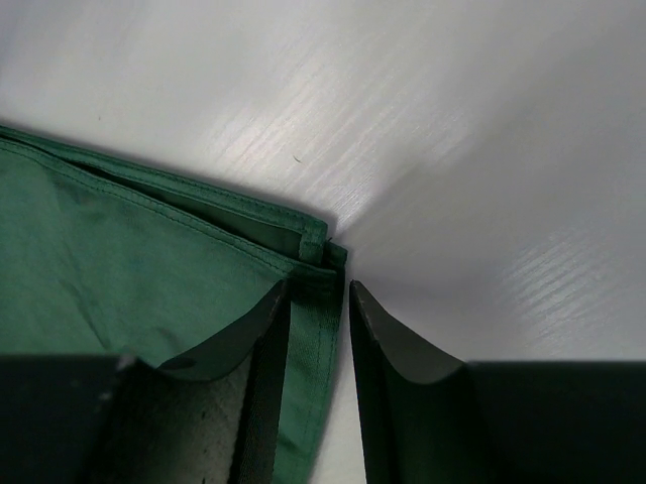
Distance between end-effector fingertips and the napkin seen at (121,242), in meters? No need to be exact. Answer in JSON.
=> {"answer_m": 0.10}
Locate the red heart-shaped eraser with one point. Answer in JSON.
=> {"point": null}
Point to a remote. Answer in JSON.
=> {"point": null}
